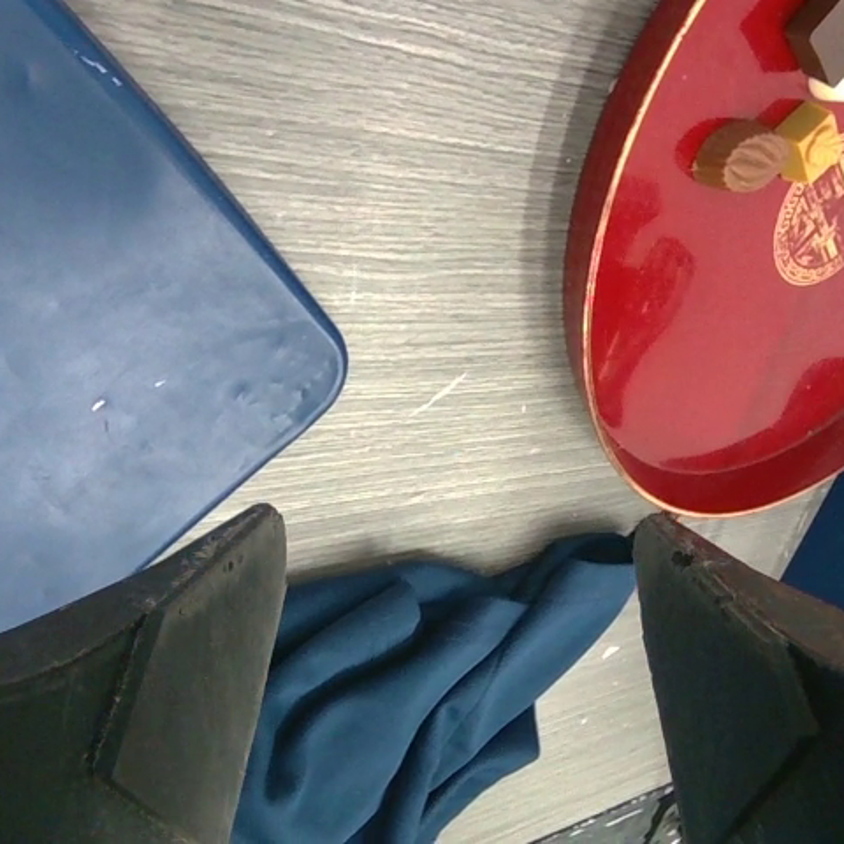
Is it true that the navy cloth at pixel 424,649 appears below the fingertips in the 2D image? Yes.
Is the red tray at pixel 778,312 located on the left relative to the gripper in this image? No
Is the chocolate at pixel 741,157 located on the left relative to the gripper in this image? No
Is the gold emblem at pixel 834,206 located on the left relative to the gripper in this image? No
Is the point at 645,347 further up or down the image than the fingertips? The point at 645,347 is further up in the image.
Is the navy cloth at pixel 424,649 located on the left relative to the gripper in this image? Yes
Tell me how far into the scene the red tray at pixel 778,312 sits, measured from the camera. Somewhere near 14.1 inches.
